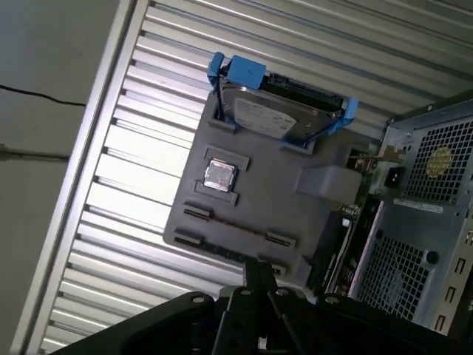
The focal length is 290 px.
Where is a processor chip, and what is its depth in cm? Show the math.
Location: (219, 177)
Opposite edges: (205, 171), (233, 179)
Span in pixels = sqrt((233 - 205)^2 + (179 - 171)^2) = 29 px
Real span: about 3.5 cm
Depth = focal length * real span / span in pixels = 290 * 3.5 / 29 = 35.0 cm
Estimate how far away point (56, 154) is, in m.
1.187
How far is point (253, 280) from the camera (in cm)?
13.2
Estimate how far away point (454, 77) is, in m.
0.380
